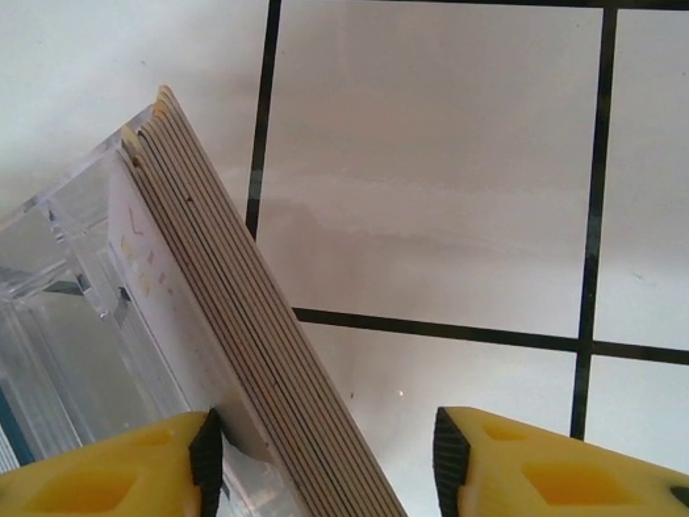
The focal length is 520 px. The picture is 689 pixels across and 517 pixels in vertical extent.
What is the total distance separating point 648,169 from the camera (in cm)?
15.1

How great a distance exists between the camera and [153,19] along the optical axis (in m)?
0.163

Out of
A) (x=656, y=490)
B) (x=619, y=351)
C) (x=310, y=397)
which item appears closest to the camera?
(x=656, y=490)

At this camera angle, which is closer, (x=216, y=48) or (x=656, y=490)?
(x=656, y=490)

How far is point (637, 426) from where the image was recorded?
0.491 ft

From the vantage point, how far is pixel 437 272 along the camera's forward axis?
0.155 m

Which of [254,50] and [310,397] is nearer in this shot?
[310,397]

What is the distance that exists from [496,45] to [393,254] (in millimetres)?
69

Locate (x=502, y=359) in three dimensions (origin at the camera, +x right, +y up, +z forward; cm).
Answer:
(4.5, -2.9, 15.3)

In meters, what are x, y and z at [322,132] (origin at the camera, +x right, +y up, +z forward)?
(-0.007, 0.039, 0.158)

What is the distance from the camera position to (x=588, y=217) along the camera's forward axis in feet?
0.498

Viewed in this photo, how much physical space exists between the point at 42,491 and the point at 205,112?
0.407 ft

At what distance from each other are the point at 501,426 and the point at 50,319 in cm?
13.3

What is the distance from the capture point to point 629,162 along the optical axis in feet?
0.496

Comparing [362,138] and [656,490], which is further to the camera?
[362,138]

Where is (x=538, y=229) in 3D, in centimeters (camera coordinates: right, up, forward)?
(5.6, 0.8, 15.3)

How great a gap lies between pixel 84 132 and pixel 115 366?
0.076 m

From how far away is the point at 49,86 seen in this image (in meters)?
0.165

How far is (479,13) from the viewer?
0.155m

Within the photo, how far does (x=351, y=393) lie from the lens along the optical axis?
15.6 cm

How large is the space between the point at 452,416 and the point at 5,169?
0.163m

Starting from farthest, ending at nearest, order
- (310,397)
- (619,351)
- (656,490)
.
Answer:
(619,351), (310,397), (656,490)
